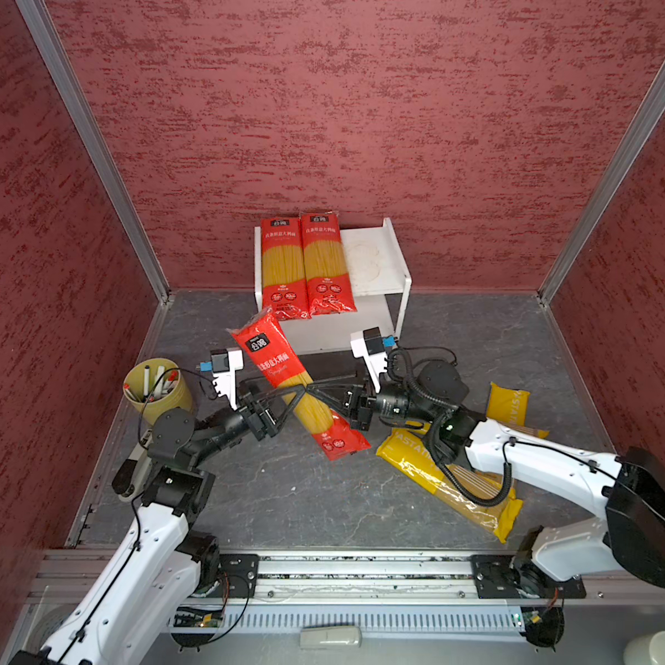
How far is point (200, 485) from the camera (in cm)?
58.0
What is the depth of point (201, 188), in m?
0.999
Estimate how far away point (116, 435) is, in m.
0.982
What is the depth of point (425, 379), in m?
0.555
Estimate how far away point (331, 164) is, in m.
0.941
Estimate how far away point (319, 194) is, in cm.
99.7
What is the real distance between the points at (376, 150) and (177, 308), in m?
0.725
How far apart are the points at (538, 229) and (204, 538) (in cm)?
108.0
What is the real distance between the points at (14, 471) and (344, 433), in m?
0.579
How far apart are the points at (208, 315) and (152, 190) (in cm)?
36.3
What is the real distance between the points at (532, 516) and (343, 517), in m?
0.393
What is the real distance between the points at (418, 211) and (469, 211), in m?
0.135
